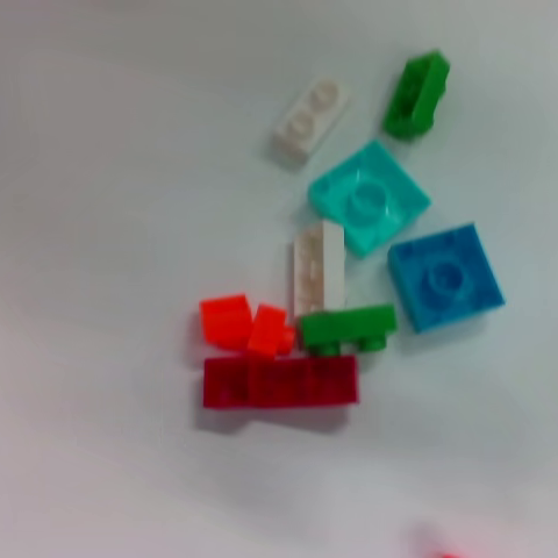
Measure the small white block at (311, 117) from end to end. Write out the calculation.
Actual span ≈ 3.2 cm
Endpoints: (286, 151), (337, 83)
Apparent span = √((337 - 286)² + (151 - 83)²) = 85 px
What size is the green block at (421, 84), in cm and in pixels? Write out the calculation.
Actual span ≈ 3.4 cm
Endpoints: (402, 138), (433, 51)
Apparent span = √((433 - 402)² + (138 - 51)²) = 92 px
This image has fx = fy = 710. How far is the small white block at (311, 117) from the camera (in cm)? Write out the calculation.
Depth = focal length · actual span / apparent span = 710 · 3.2 / 85 = 26.7 cm
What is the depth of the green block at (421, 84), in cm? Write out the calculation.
Depth = focal length · actual span / apparent span = 710 · 3.4 / 92 = 26.2 cm
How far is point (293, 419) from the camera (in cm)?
22.8
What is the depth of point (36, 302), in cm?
22.8
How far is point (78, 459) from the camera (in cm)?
21.6
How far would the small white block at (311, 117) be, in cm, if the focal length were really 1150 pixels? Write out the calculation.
Depth = focal length · actual span / apparent span = 1150 · 3.2 / 85 = 43.3 cm
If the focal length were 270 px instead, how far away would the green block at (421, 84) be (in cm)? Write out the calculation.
Depth = focal length · actual span / apparent span = 270 · 3.4 / 92 = 10.0 cm
